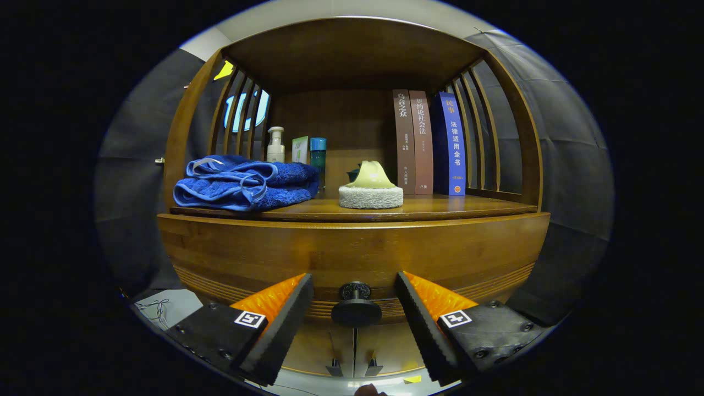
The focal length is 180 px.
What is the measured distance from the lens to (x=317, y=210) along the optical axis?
0.561 ft

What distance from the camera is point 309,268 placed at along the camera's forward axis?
5.45 inches

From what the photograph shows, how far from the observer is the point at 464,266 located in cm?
14.2

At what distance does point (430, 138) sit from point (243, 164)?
34.2 centimetres

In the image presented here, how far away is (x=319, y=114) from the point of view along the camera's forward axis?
46.9 centimetres

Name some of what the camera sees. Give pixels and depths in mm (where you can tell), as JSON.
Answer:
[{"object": "folded blue towel", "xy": [244, 184]}, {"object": "drawer knob", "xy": [356, 306], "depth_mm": 103}, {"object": "bench", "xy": [440, 206]}]

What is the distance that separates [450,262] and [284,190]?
195 mm

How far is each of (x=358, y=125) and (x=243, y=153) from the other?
1.082 feet

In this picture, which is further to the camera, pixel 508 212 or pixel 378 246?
pixel 508 212

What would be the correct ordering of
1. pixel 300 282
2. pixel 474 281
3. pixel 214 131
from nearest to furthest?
pixel 300 282 < pixel 474 281 < pixel 214 131

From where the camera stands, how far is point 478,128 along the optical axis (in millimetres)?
285

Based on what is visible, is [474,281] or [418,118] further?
[418,118]

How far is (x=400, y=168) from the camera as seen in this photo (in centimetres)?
34.0

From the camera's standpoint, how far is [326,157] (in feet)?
1.61

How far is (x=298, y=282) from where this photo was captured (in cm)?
12.5

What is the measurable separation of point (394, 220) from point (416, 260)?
1.76 inches

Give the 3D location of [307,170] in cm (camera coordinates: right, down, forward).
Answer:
(-7.3, -6.1, 25.9)

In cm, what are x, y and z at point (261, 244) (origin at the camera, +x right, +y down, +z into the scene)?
(-8.1, 3.8, 13.6)
